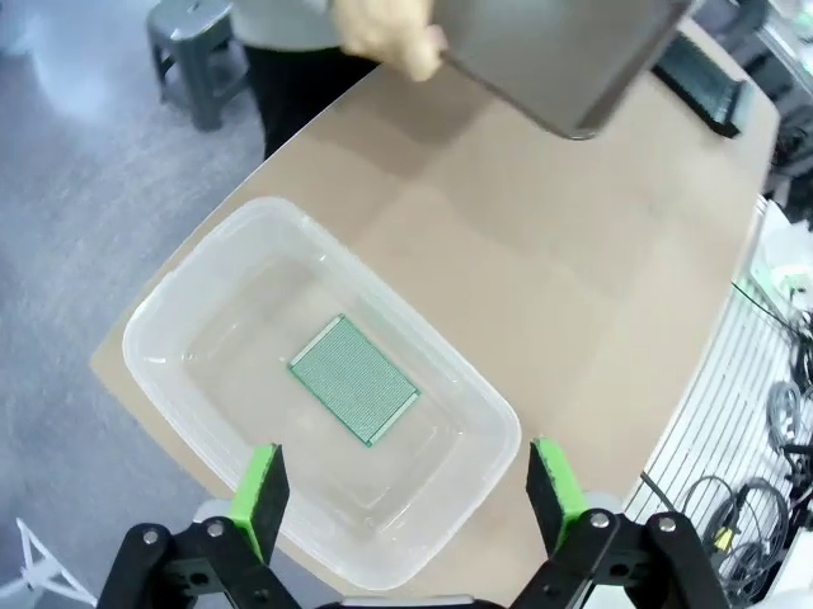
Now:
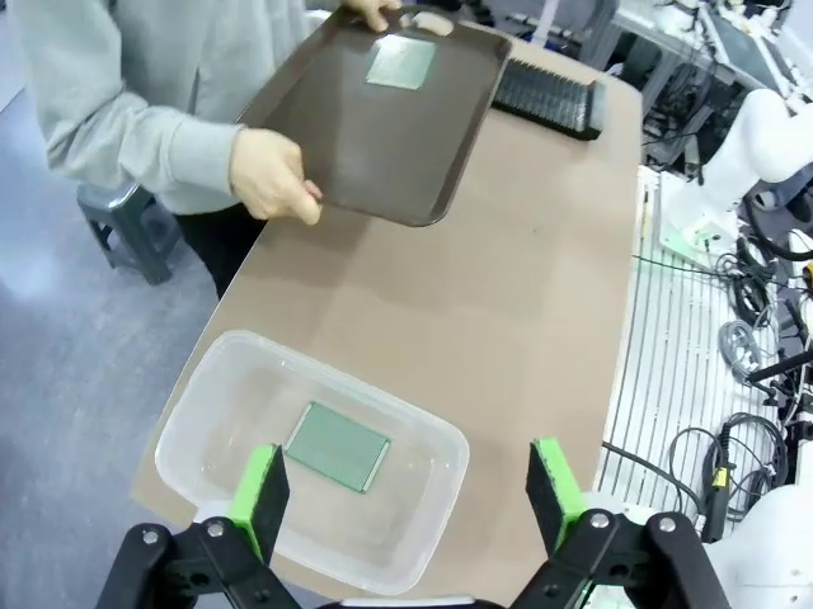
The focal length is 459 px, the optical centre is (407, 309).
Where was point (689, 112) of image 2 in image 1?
[790, 153]
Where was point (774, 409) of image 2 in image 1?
[790, 485]
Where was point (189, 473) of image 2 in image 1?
[165, 360]
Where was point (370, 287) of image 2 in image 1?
[452, 200]
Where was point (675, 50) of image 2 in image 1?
[808, 89]
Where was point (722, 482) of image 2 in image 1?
[723, 545]
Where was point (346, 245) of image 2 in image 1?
[438, 142]
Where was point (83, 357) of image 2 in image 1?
[102, 187]
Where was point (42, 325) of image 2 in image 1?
[70, 145]
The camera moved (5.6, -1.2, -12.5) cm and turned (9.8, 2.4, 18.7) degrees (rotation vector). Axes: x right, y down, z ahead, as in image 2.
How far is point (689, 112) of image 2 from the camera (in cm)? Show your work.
Same point in image 1: (790, 153)
Lens distortion: too large to triangulate
Depth by eye ≈ 207.8 cm
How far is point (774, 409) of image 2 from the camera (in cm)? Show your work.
Same point in image 1: (790, 485)
Lens distortion: too large to triangulate
Depth by eye ≈ 80.4 cm
